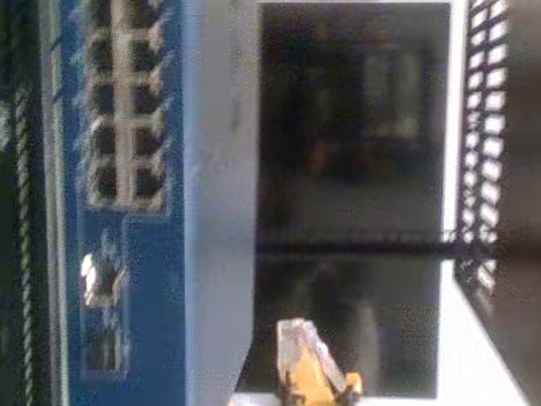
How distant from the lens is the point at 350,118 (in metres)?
1.029

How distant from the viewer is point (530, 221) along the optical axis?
16.42 inches

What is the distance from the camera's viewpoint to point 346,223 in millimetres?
1040

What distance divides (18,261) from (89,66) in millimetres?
71

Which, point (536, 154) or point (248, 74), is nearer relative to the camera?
point (536, 154)

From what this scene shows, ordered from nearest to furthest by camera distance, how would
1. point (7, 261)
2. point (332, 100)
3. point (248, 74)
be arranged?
point (7, 261)
point (248, 74)
point (332, 100)

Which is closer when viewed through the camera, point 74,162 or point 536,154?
point 74,162

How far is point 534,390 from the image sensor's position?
0.391 metres

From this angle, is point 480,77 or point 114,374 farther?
point 480,77

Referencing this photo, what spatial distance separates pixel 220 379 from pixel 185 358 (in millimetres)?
81

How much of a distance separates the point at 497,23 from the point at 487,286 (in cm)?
17.2

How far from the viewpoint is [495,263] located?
0.509 meters

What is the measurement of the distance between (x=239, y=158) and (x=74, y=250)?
0.148m

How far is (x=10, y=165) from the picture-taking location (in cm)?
28.6

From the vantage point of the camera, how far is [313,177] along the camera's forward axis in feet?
3.417

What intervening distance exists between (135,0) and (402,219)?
0.774m

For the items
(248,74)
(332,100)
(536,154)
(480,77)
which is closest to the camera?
(536,154)

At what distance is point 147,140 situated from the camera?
0.964 ft

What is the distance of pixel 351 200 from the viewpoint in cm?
103.7

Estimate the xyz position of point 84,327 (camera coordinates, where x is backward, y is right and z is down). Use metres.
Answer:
(-0.301, -0.067, 0.045)

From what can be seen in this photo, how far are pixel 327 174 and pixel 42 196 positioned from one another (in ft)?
2.516

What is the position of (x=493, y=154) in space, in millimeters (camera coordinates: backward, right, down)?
(-533, 146, -32)

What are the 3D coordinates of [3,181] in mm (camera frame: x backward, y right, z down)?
(-287, -90, -7)
